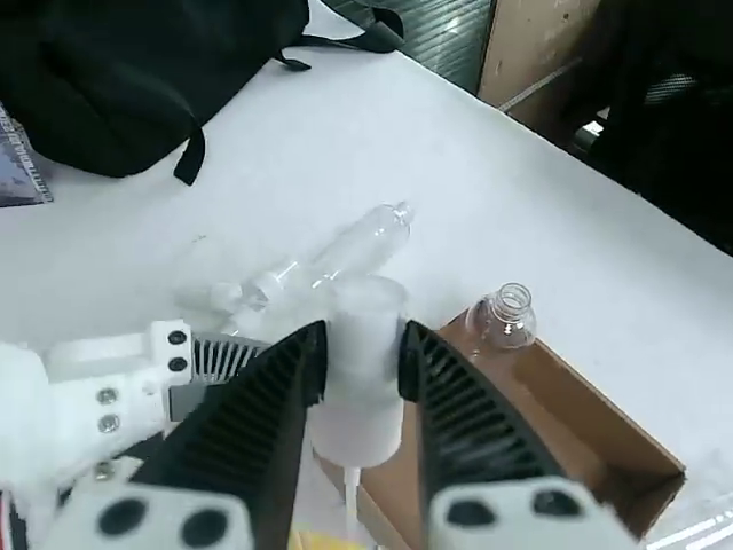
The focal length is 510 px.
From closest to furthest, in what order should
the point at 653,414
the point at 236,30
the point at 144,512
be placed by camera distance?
1. the point at 144,512
2. the point at 653,414
3. the point at 236,30

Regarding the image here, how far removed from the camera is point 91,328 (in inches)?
15.13

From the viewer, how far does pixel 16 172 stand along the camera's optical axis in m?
0.428

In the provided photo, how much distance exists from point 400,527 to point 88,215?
35.9cm

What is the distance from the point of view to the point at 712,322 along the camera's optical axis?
1.354 feet

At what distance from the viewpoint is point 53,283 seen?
405mm

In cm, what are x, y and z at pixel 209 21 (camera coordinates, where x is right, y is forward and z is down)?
(-17.1, 52.5, -25.7)

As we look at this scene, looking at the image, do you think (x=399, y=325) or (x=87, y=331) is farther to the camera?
(x=87, y=331)

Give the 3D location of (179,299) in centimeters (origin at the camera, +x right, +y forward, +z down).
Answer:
(-15.5, 40.3, 1.9)

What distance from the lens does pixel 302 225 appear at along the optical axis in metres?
0.454

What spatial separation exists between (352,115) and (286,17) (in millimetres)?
141

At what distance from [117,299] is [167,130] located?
179mm

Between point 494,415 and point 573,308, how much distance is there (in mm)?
341

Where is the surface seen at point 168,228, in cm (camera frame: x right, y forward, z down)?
(-17.9, 44.4, -4.0)

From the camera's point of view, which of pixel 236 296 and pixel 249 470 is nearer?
pixel 249 470

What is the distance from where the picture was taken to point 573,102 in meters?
1.553

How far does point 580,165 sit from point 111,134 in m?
0.438

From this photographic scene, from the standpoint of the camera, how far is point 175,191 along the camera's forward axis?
47.0 centimetres

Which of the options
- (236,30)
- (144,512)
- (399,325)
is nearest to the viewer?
(144,512)

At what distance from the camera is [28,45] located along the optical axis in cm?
39.1

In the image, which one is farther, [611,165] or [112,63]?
[611,165]

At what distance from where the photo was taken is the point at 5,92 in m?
0.405

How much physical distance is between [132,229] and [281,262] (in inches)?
5.23
